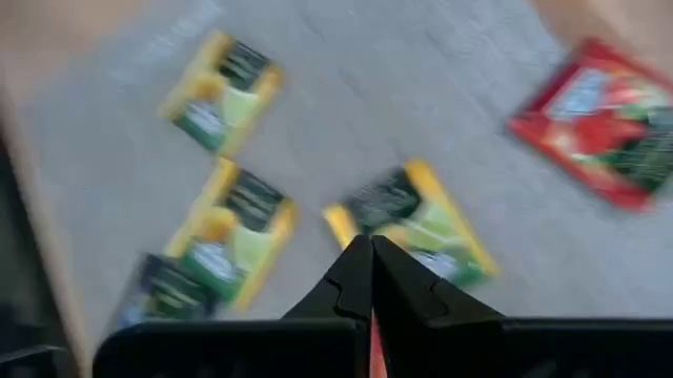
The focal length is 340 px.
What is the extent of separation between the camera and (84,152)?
26.2cm

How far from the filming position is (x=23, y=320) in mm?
232

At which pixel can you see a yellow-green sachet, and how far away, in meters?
(422, 223), 0.188 meters

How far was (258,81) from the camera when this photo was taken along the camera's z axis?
0.758 ft

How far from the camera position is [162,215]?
23.4 centimetres

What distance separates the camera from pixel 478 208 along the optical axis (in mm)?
185

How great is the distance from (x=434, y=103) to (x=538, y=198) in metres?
0.077

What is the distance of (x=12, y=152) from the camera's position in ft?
0.923

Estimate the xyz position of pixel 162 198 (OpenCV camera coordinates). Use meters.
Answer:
(-0.124, 0.007, 0.236)

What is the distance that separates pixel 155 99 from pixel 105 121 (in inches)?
1.84

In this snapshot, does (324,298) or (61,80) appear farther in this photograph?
(61,80)

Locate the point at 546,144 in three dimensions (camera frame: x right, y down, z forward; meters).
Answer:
(0.109, -0.023, 0.179)

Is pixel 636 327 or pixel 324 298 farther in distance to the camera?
pixel 324 298

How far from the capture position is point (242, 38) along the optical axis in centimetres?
24.1

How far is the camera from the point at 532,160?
182mm

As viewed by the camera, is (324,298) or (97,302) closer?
(324,298)

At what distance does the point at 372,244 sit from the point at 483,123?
13.0 cm

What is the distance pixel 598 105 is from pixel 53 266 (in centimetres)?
37.1
